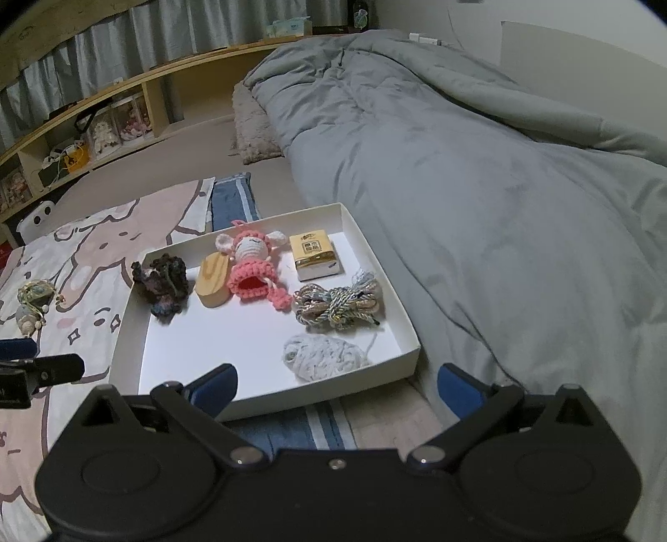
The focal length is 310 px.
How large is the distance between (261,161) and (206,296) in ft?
1.799

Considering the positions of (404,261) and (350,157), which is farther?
(350,157)

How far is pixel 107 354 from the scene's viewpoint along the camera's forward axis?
0.333 metres

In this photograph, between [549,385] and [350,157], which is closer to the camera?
[549,385]

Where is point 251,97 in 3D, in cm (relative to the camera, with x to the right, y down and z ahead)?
(-27.4, -59.0, 79.1)

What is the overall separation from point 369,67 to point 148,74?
0.830 metres

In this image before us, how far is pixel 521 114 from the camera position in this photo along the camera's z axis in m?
0.422

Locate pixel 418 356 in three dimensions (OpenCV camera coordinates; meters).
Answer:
(0.070, 0.060, 0.270)

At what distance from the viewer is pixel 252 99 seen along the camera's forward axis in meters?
0.786

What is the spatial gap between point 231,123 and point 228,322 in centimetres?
95.9

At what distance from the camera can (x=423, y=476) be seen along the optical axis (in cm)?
5.0

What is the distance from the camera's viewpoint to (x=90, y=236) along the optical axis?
544mm

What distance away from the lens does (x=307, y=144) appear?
1.879 feet

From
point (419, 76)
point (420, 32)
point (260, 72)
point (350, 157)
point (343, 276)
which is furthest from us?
point (420, 32)

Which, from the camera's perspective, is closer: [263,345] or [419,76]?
[263,345]

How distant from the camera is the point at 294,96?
0.651m

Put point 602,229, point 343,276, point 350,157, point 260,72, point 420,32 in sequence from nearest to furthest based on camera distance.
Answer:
point 602,229
point 343,276
point 350,157
point 260,72
point 420,32

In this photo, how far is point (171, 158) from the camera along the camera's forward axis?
0.850 metres

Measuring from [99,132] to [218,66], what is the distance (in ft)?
1.967

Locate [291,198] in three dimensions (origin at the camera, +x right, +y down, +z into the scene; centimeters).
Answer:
(-10.2, -18.6, 61.1)

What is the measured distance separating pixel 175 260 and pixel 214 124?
2.955 feet

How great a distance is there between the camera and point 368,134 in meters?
0.478

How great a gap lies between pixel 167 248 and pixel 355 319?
0.300 m
